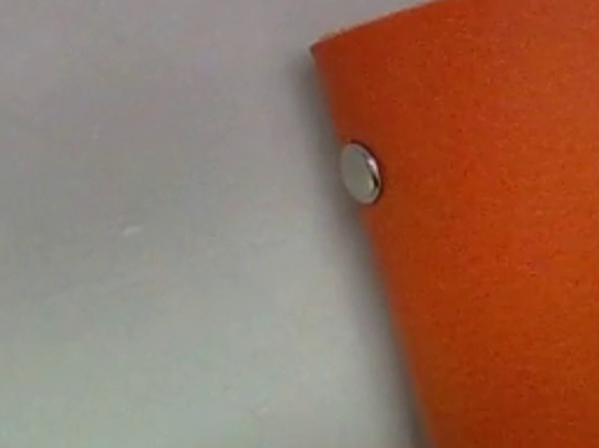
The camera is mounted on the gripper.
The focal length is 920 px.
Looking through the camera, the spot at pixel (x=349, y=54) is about 9.0 cm away.
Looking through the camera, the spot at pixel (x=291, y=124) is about 9.8 cm away.
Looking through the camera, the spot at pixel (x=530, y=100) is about 8.8 cm away.
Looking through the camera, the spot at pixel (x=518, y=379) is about 9.2 cm away.
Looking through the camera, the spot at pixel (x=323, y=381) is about 10.1 cm away.
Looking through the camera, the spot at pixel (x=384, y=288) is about 10.0 cm away.
